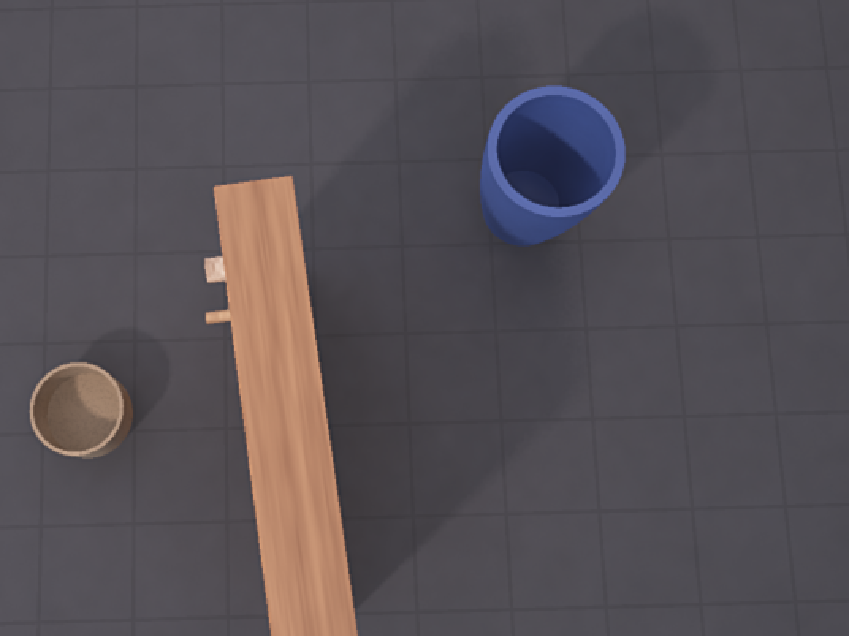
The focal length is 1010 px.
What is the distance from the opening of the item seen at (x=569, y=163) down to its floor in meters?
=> ~0.070 m.
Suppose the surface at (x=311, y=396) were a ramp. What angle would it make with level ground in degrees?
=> ~0 degrees.
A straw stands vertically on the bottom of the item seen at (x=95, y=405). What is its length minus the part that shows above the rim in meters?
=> ~0.021 m.
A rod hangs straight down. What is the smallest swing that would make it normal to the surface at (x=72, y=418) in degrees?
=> ~0 degrees.
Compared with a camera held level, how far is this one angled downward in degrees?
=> ~77 degrees.
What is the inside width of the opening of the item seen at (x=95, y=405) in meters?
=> ~0.038 m.
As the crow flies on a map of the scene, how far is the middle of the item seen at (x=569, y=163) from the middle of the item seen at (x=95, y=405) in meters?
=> ~0.228 m.
